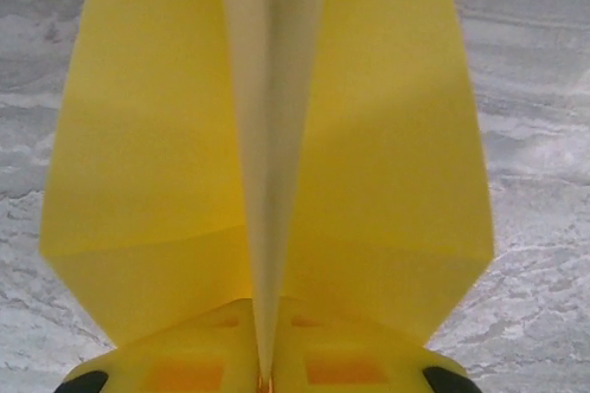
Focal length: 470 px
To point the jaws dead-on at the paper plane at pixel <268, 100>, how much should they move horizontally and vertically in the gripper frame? Right 0.1 cm, then up 4.0 cm
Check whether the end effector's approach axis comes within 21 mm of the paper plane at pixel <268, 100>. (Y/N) N
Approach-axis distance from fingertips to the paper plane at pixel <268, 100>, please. Approx. 2.0 cm
